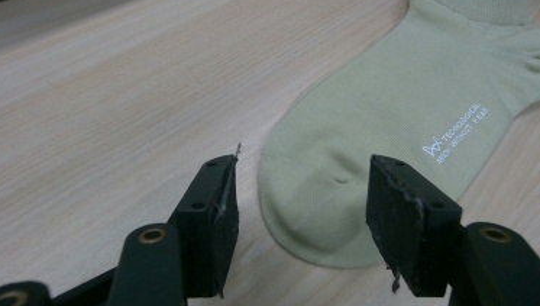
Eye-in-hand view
Can you tell how far pixel x=497, y=147 is from the camera, in meters? 0.148 m
Which of these is closer to the viewer: pixel x=413, y=199 or pixel x=180, y=180? pixel x=413, y=199
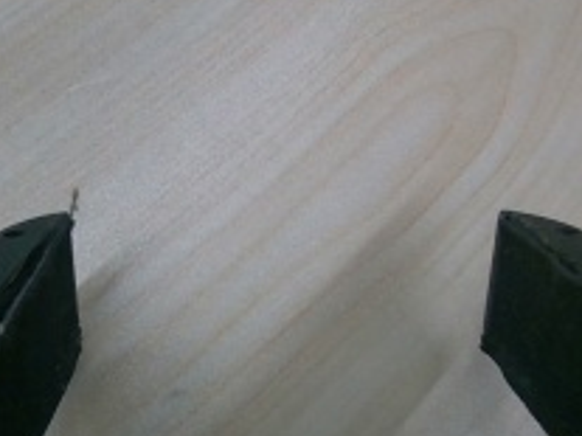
Can you tell how far pixel x=454, y=347 is from the camera, in meters? 0.116 m
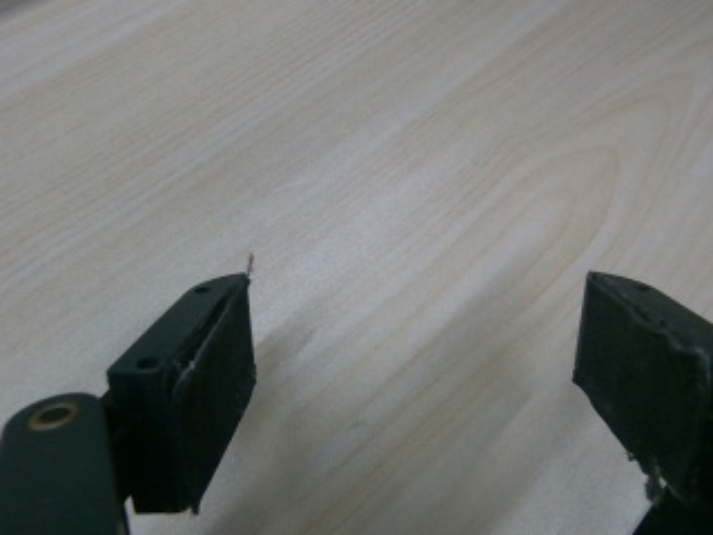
Can you tell how far pixel x=611, y=302 is from the camera, in meters? 0.083 m
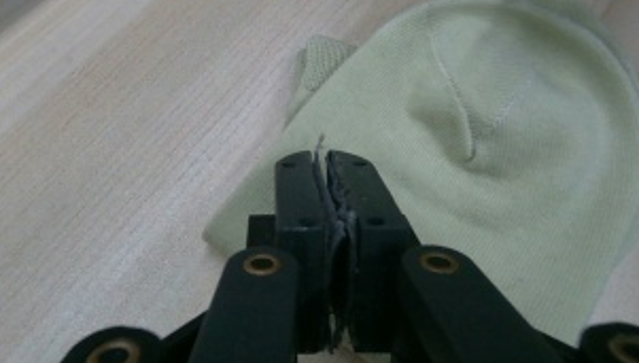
Can you tell how far pixel x=54, y=158 is from the camera, in meters? 0.119 m
